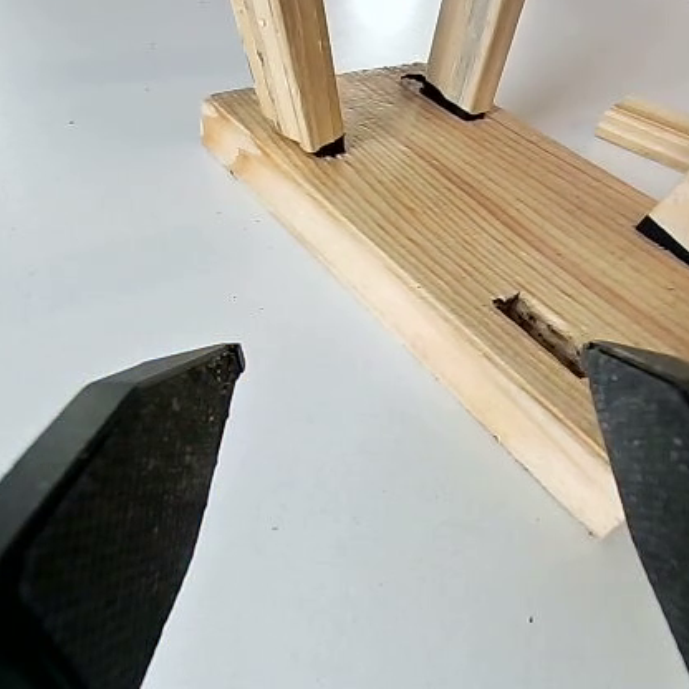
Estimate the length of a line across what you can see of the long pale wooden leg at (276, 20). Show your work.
True size ~ 3.5 cm
Edge pixels: (238, 27), (324, 13)
Size in the image = sqrt((324 - 238)**2 + (27 - 13)**2) = 87 px
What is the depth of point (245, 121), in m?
0.228
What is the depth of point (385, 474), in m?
0.147
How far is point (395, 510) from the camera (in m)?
0.140
